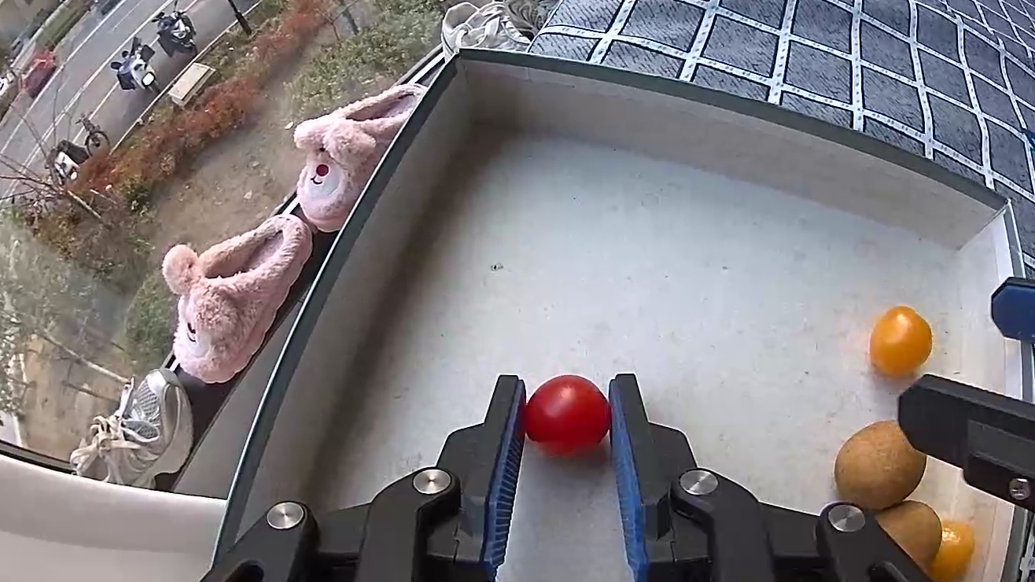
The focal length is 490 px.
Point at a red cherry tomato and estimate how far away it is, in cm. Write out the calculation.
Pixel: (565, 414)
Edge pixels: (567, 375), (567, 454)
Span in pixels = 454 - 375 = 79 px
True span ~ 1.9 cm
Distance = focal length * true span / span in pixels = 490 * 1.9 / 79 = 11.8 cm
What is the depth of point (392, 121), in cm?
60.7
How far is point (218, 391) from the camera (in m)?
0.521
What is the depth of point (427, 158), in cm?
15.2
